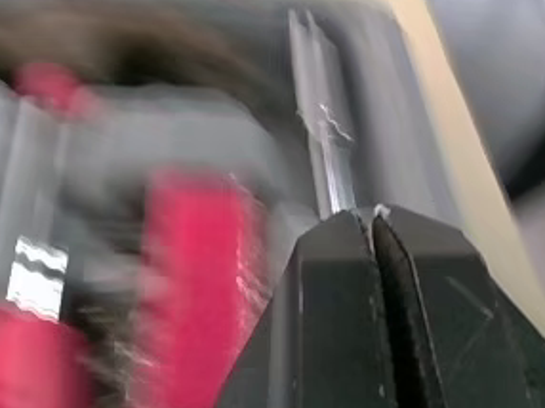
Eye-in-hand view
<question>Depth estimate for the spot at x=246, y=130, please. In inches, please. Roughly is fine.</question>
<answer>6 inches or so.</answer>
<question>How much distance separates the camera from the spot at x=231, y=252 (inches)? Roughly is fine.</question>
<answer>5 inches from the camera.</answer>
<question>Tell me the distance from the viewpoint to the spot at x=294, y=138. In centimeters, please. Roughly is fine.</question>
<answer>Close to 15 centimeters.</answer>
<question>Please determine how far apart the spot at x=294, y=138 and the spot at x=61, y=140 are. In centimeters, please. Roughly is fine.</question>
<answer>Roughly 4 centimeters.</answer>
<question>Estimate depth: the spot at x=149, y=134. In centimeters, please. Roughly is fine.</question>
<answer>14 centimeters or so.</answer>
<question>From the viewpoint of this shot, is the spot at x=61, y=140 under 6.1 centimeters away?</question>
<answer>nope</answer>
